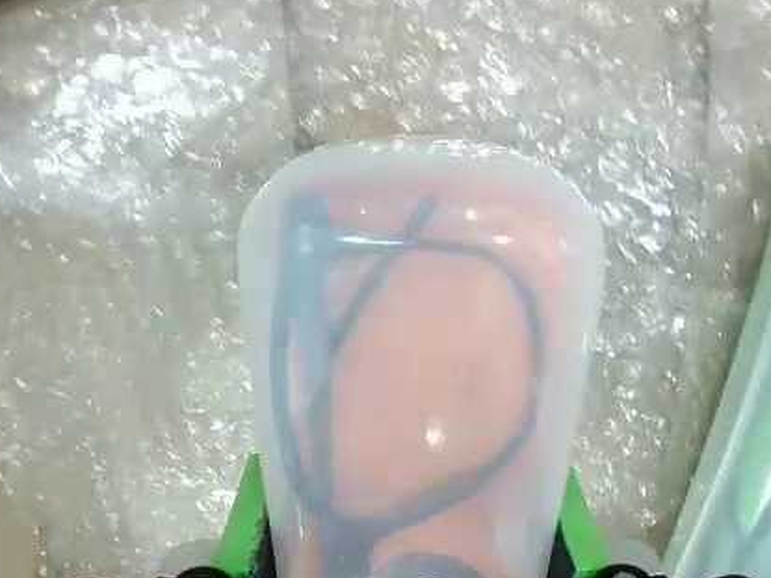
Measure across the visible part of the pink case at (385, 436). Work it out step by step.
Real size ≈ 5.7 cm
Opposite edges: (257, 436), (573, 436)
Size in the image = 573 − 257 = 316 px
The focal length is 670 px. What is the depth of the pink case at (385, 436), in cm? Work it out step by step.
Depth = focal length × real size ÷ size in the image = 670 × 5.7 ÷ 316 = 12.1 cm
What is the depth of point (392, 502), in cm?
11.9
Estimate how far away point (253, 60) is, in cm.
13.7
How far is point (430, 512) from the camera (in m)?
0.119
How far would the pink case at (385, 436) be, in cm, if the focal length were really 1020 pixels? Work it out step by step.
Depth = focal length × real size ÷ size in the image = 1020 × 5.7 ÷ 316 = 18.4 cm
